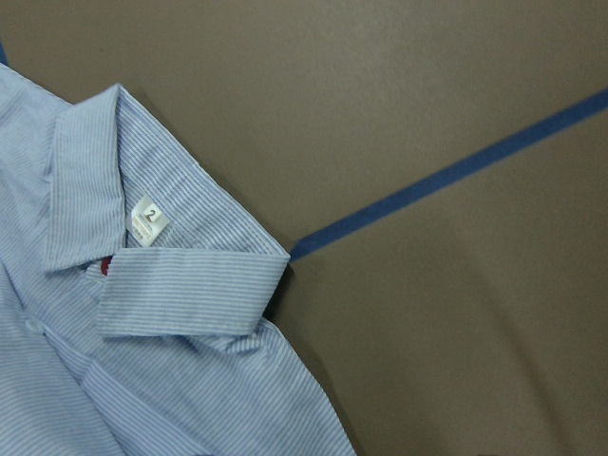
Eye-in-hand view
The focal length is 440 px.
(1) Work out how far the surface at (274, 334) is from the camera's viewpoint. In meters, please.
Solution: 0.241 metres.
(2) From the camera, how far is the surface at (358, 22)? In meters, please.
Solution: 0.264 metres.
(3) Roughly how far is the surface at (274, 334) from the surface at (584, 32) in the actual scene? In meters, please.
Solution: 0.236 metres.
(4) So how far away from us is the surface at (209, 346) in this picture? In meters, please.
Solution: 0.244 metres.
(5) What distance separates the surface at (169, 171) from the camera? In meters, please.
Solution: 0.269 metres.
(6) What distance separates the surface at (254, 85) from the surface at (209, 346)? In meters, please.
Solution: 0.157 metres.
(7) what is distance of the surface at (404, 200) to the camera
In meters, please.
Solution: 0.243 metres.
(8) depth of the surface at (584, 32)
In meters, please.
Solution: 0.238 metres.
